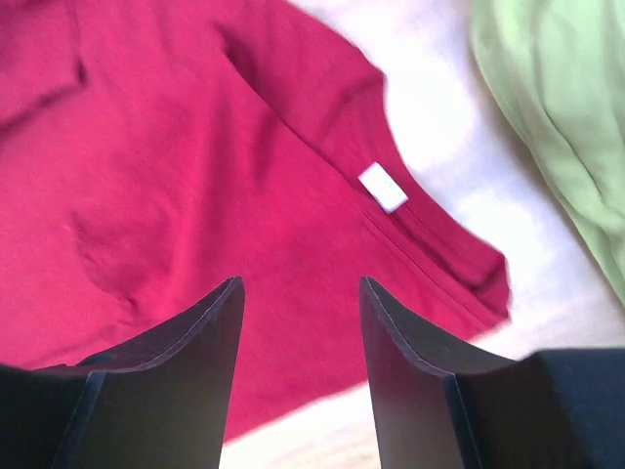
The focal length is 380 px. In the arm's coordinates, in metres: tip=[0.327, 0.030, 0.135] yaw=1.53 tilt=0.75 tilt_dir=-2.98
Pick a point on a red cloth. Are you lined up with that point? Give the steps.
Red cloth: pixel (189, 142)
Spot straight below the gripper: (338, 240)
Gap right in the image ≈ -0.105 m
Gap up in the image ≈ 0.069 m
Image right, in the arm's axes = (cos(yaw), sin(yaw)) = (cos(1.53), sin(1.53)) = (0.041, 0.999)
Image up, in the arm's axes = (-sin(yaw), cos(yaw)) = (-0.999, 0.041)
Move = gap right × image right + gap up × image up = -0.105 × (0.041, 0.999) + 0.069 × (-0.999, 0.041) = (-0.073, -0.102) m
Target = tip + move = (0.327, 0.030) + (-0.073, -0.102) = (0.254, -0.072) m
Length of the move = √((-0.073)² + (-0.102)²) = 0.125 m
Lined up (within 0.02 m)? 0.125 ≥ 0.02, so no
